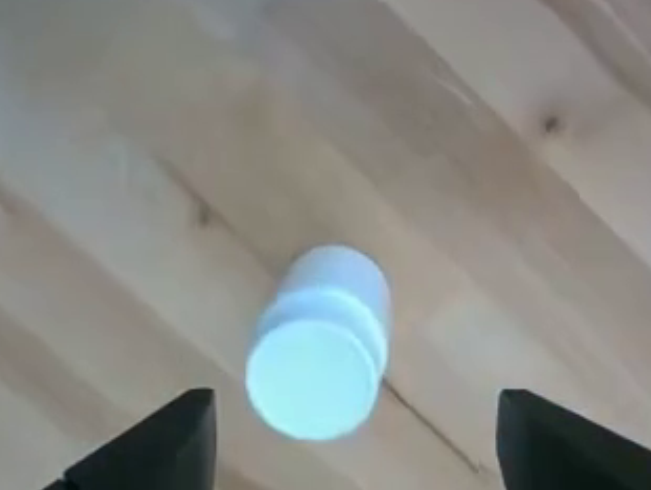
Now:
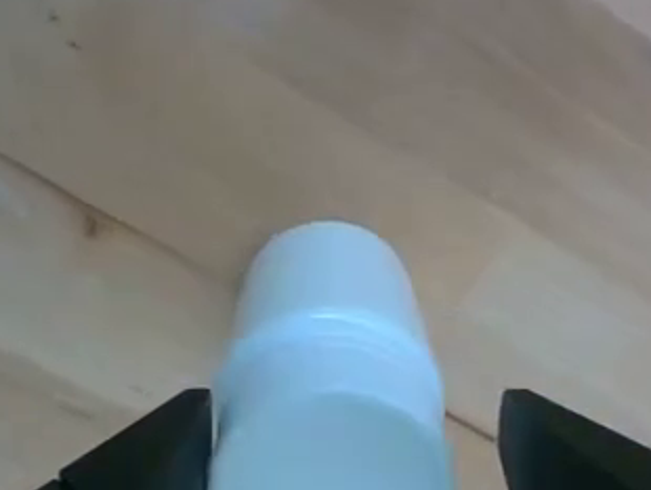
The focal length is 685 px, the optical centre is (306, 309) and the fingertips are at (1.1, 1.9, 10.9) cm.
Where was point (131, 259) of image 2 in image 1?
[221, 244]
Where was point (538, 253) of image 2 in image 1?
[479, 302]
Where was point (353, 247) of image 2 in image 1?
[361, 267]
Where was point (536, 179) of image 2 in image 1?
[487, 256]
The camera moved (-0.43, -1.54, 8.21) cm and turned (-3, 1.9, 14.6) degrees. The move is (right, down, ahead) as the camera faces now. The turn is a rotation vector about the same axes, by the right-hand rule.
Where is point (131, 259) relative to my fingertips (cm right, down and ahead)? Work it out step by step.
Match in image 1: (221, 244)
Lens distortion: small
Without the rotation = (221, 244) rotated by (3, -1.9, -14.6) degrees = (179, 234)
Parallax in x = 179 - 131 = 48 px
Pixels from centre = 179 - 306 = -127 px
Depth = (focal length * move right - pixels from centre * move ahead) / parallax = (685 * (-0.43) - (-127) * 8.21) / 48 = (-294.55 - (-1042.67)) / 48 = 748.12 / 48 = 15.6 cm
Right of the camera = (x - centre x) * depth / focal length = (131 - 306) * 15.6 / 685 = -4.0 cm
Down from the camera = (y - centre y) * depth / focal length = (259 - 309) * 15.6 / 685 = -1.1 cm
From the fingertips = (right, down, depth) - fingertips = (-4.0, -1.1, 15.6) - (1.1, 1.9, 10.9) = (-5.1, -3.0, 4.7) cm
Between the fingers? no
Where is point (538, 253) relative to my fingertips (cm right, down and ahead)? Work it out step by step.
Match in image 1: (479, 302)
Lens distortion: small
Without the rotation = (479, 302) rotated by (3, -1.9, -14.6) degrees = (444, 226)
Parallax in x = 444 - 538 = -94 px
Pixels from centre = 444 - 306 = 138 px
Depth = (focal length * move right - pixels from centre * move ahead) / parallax = (685 * (-0.43) - 138 * 8.21) / (-94) = (-294.55 - 1132.98) / (-94) = -1427.53 / (-94) = 15.2 cm
Right of the camera = (x - centre x) * depth / focal length = (538 - 306) * 15.2 / 685 = 5.1 cm
Down from the camera = (y - centre y) * depth / focal length = (253 - 309) * 15.2 / 685 = -1.2 cm
From the fingertips = (right, down, depth) - fingertips = (5.1, -1.2, 15.2) - (1.1, 1.9, 10.9) = (4.0, -3.1, 4.3) cm
Between the fingers? no
